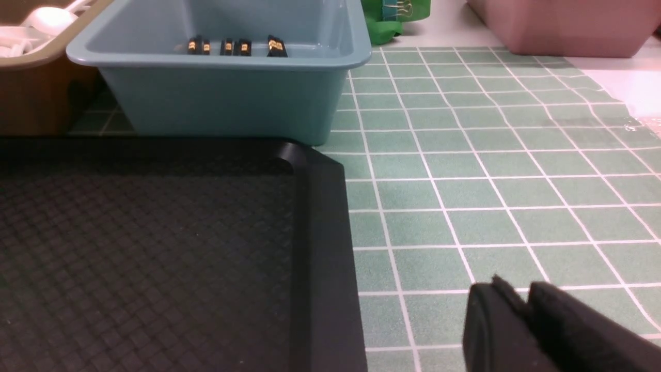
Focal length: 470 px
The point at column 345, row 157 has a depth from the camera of 405 mm.
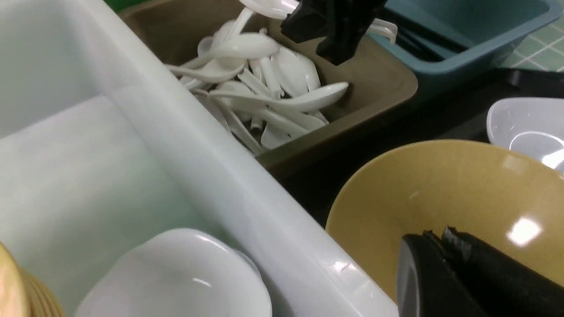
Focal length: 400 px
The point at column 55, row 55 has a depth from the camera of 457 mm.
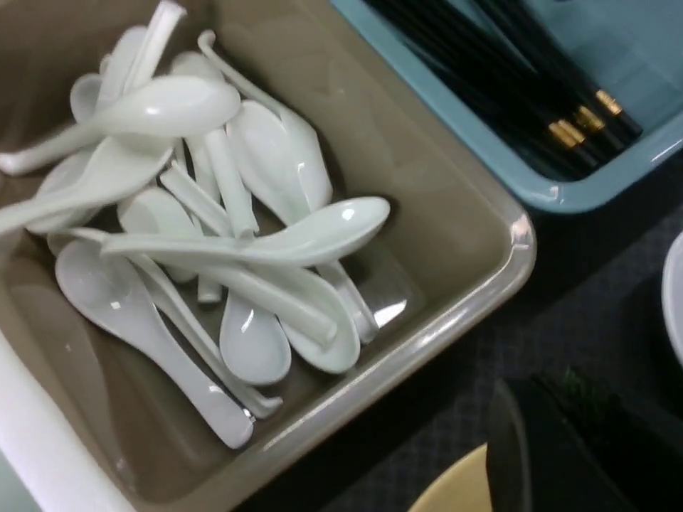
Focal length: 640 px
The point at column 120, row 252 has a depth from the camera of 351 mm.
